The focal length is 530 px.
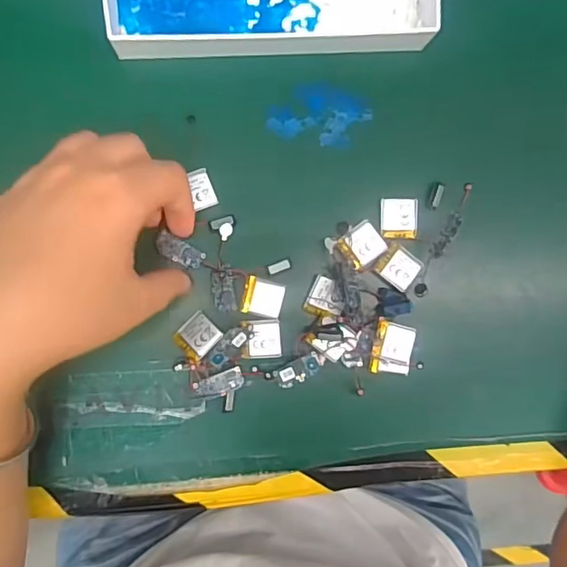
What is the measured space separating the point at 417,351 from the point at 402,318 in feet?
0.07

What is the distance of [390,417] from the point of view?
1.017 feet

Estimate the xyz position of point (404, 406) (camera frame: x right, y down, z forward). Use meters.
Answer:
(0.072, 0.074, 0.311)

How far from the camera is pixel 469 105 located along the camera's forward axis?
0.32 meters

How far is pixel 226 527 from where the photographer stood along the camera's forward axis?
401mm

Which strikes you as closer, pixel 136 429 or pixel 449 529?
pixel 136 429

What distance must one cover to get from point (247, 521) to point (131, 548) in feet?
0.38

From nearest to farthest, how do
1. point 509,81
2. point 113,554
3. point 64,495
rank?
point 64,495
point 509,81
point 113,554

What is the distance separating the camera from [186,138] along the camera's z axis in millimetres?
303

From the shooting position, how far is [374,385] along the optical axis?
308 mm

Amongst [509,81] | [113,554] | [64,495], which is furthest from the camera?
[113,554]

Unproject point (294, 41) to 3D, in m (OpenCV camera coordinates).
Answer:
(0.006, -0.135, 0.309)

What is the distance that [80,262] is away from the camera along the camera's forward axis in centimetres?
21.4

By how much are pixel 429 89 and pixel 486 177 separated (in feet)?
0.20

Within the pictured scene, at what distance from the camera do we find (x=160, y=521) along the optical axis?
1.439 feet

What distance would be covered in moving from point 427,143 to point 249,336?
15.3cm

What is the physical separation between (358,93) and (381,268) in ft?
0.33

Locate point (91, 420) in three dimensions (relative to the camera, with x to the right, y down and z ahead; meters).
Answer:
(-0.111, 0.079, 0.297)

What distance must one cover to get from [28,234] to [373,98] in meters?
0.20

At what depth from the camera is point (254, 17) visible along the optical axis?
307mm

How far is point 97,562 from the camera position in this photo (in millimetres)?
437

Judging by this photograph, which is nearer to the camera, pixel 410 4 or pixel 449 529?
pixel 410 4
